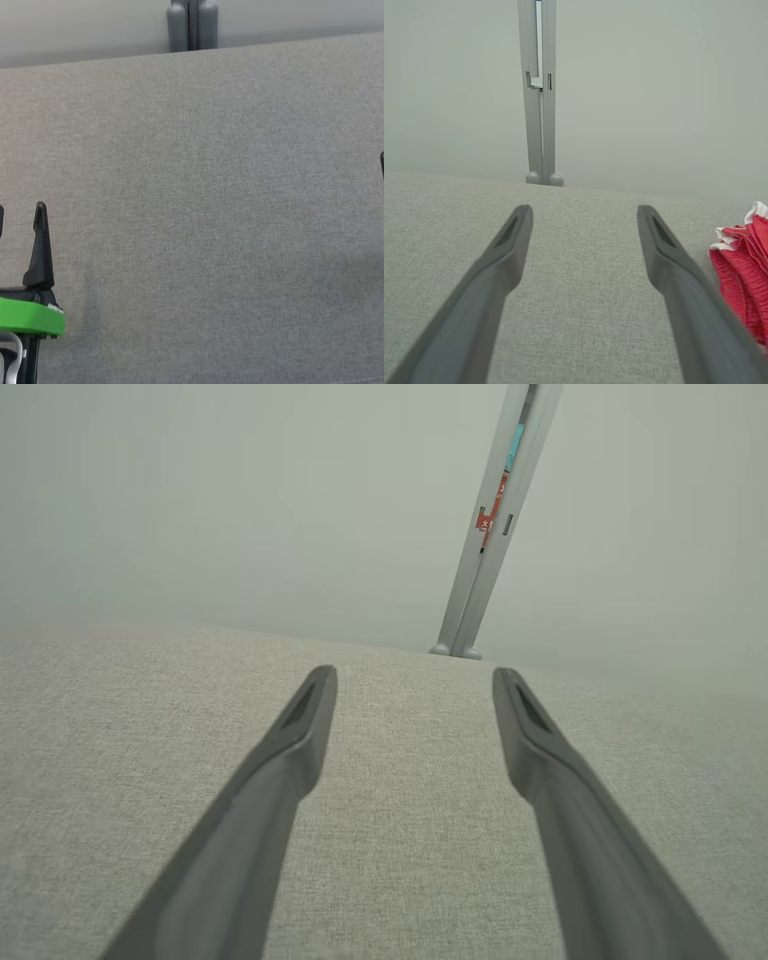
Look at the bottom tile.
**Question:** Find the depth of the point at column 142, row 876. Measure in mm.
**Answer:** 185 mm

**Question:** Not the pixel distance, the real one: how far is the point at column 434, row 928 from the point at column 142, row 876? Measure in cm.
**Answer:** 14.0 cm

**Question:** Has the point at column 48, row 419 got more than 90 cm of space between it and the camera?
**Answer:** No

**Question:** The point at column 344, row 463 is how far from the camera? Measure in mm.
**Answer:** 584 mm

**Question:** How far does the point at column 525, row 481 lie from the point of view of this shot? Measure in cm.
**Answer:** 61.1 cm

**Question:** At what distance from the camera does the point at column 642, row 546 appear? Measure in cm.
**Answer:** 67.5 cm

